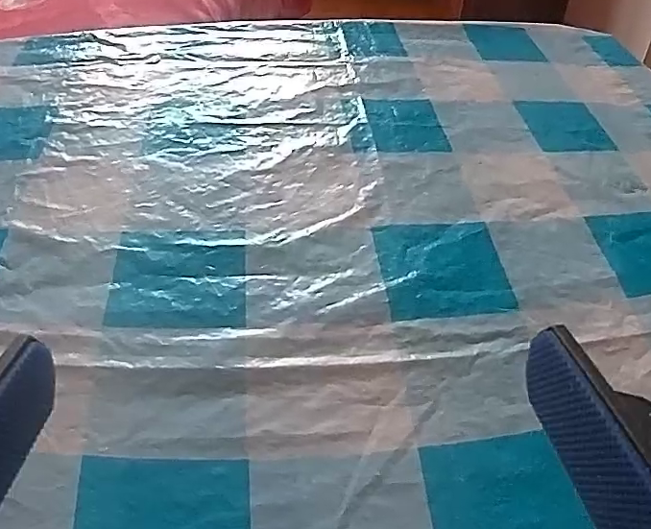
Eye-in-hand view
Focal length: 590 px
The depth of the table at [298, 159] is 30.6 cm.
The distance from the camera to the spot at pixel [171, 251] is 25.4 cm.
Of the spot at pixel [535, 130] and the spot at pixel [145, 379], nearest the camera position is the spot at pixel [145, 379].
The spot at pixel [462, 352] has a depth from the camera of 22.8 cm.
